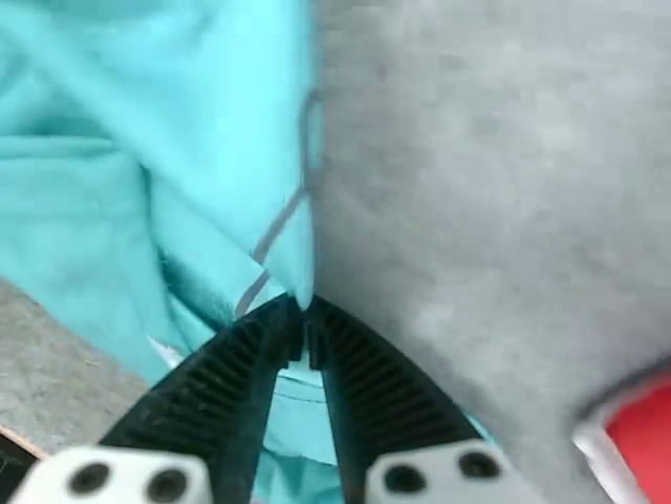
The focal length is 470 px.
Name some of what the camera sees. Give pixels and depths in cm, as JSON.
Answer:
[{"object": "teal shirt", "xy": [158, 158], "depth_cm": 15.9}]

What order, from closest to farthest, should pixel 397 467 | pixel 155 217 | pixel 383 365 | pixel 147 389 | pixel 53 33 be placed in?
1. pixel 397 467
2. pixel 383 365
3. pixel 53 33
4. pixel 155 217
5. pixel 147 389

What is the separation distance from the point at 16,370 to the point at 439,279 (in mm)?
193

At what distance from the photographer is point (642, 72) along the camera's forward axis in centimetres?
14.2

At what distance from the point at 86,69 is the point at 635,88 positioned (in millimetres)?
169

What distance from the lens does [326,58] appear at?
14.4cm

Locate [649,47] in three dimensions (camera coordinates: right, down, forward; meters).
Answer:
(0.093, -0.058, 0.139)

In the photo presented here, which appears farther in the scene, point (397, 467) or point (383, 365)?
point (383, 365)

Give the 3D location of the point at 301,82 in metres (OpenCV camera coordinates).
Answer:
(-0.008, -0.048, 0.141)

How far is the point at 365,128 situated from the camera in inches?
6.10

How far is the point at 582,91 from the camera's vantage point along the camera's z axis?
0.15m

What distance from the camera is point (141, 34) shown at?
5.70 inches

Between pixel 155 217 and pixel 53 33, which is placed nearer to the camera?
pixel 53 33

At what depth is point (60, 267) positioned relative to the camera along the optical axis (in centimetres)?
18.1

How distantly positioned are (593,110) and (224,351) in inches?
5.15

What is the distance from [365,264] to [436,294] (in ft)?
0.10

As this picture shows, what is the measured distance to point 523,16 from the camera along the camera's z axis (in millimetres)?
136

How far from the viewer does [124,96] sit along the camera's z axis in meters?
0.15
